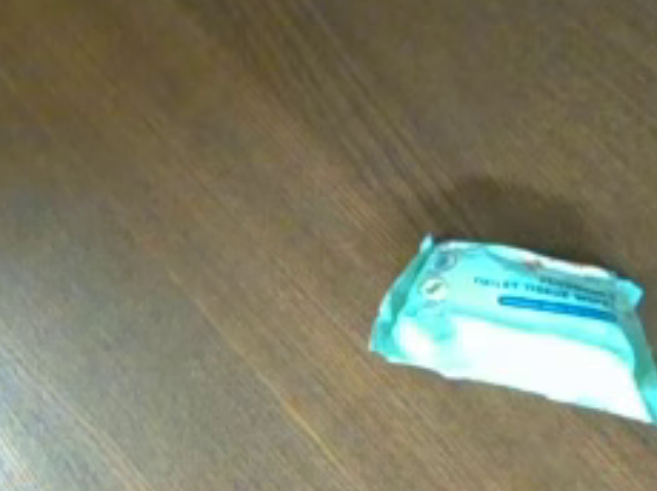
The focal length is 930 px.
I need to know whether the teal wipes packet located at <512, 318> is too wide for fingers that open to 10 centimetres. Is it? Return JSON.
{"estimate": false}
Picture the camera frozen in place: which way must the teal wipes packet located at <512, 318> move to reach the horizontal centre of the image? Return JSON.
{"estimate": "left"}
